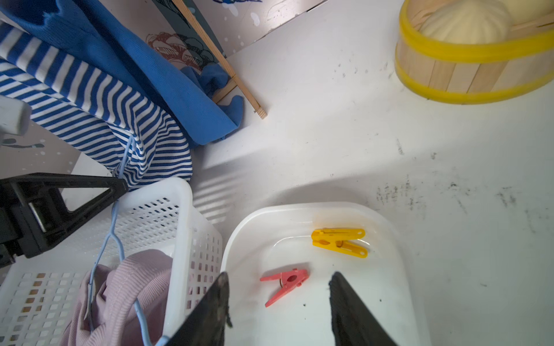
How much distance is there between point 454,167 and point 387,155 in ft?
0.205

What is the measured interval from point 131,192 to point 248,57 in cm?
36.8

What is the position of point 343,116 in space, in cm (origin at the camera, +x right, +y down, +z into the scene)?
(9.5, -7.4, 28.1)

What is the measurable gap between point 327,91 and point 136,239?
1.245ft

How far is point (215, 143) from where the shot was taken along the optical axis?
1.235 ft

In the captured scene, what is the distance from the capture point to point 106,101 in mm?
192

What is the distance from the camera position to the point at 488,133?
0.200m

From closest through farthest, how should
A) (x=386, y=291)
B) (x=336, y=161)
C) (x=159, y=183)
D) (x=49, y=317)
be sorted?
(x=386, y=291) → (x=159, y=183) → (x=336, y=161) → (x=49, y=317)

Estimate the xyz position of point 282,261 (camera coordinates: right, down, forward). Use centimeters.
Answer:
(0.6, 10.0, 22.9)

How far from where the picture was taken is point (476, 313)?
0.154 meters

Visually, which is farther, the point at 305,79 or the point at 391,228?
the point at 305,79

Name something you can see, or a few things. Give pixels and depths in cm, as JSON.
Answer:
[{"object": "steamer", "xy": [467, 78], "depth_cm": 19.7}]

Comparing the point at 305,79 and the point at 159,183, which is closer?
the point at 159,183

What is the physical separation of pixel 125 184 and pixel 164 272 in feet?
0.393

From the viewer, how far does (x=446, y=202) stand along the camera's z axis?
0.191 metres

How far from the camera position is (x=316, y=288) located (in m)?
0.205

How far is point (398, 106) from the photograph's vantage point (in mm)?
253

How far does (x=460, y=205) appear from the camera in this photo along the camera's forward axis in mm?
186
